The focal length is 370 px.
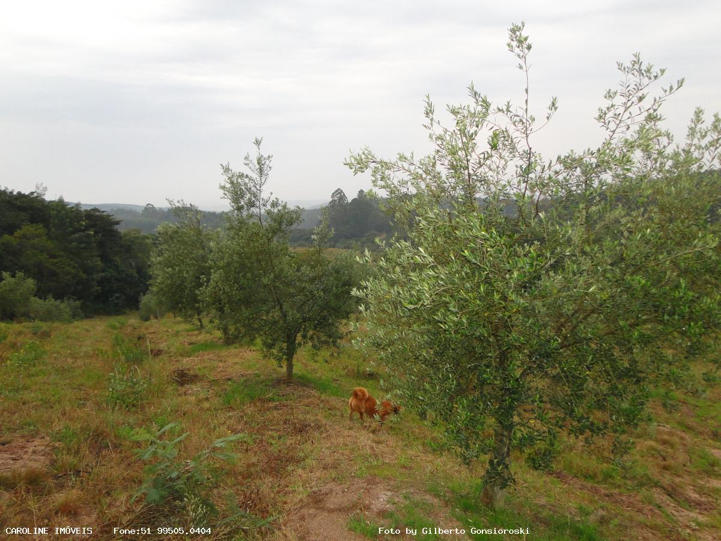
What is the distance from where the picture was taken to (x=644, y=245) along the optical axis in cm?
632

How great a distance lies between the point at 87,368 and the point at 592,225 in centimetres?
2019

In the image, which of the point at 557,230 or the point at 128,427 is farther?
the point at 128,427

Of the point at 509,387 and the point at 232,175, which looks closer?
the point at 509,387

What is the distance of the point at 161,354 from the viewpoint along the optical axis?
2412 centimetres

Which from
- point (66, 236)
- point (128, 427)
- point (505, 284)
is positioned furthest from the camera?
point (66, 236)

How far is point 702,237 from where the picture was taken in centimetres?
616

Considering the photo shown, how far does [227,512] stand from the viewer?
8023mm

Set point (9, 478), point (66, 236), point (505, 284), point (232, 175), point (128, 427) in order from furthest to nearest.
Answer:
point (66, 236)
point (232, 175)
point (128, 427)
point (9, 478)
point (505, 284)

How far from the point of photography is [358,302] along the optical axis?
20.4 metres

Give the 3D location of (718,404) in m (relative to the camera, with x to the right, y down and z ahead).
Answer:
(18.53, 6.95, 18.95)

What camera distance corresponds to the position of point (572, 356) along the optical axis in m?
6.30

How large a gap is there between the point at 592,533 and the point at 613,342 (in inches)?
206

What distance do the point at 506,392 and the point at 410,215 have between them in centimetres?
472

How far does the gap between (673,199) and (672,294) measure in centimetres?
276

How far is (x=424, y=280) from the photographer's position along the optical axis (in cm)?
660

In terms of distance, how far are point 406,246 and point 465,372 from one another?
9.29ft

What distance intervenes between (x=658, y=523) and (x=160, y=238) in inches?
1318

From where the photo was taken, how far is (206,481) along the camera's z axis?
853 cm

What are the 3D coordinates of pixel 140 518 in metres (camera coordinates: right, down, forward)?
(-4.42, 4.99, 7.37)

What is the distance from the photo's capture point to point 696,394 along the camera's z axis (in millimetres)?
6363

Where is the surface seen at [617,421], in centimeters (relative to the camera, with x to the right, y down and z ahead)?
(447, 261, 636)

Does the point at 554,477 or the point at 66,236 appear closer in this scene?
the point at 554,477
